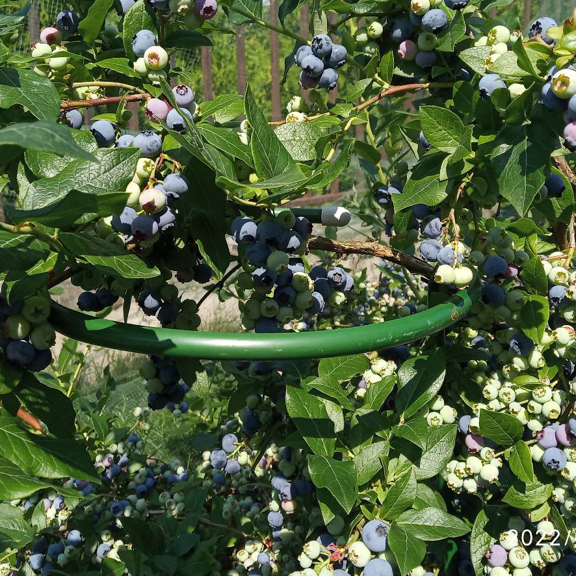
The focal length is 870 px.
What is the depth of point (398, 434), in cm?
69.6
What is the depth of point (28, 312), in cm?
53.0
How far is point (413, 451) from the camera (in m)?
0.716
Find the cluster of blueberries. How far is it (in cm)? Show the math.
Location: (283, 273)
Opposite edges: (245, 216), (307, 314)
Apparent size = sqrt((307 - 245)^2 + (314 - 216)^2) = 116 px
Actual size: about 8.6 cm
Distance = focal length * actual size / apparent size = 870 * 8.6 / 116 = 64.5 cm
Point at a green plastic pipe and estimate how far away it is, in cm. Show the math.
Location: (255, 340)
Opposite edges: (60, 332), (465, 313)
Apparent size = sqrt((465 - 60)^2 + (332 - 313)^2) = 405 px
Actual size: about 25.8 cm
Distance = focal length * actual size / apparent size = 870 * 25.8 / 405 = 55.4 cm
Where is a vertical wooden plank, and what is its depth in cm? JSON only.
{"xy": [273, 13], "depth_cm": 234.3}
